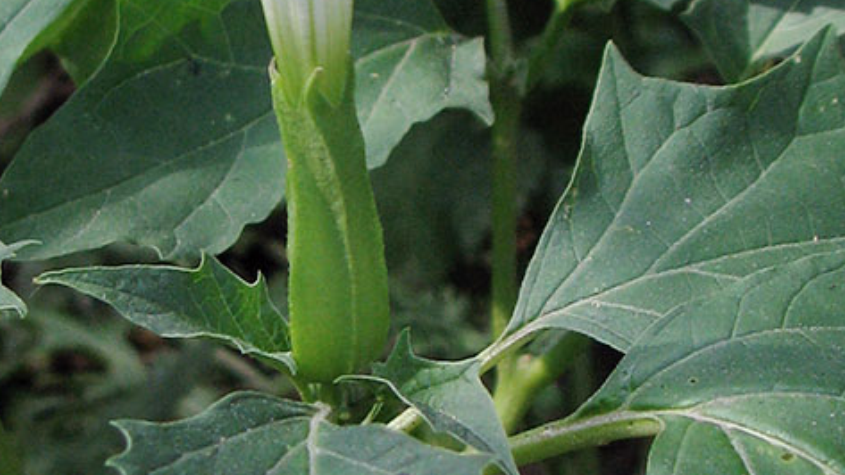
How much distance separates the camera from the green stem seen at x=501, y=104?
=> 0.376 m
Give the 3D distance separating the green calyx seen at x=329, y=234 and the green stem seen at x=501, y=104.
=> 0.078 m
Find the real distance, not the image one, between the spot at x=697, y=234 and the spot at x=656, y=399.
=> 0.025 m
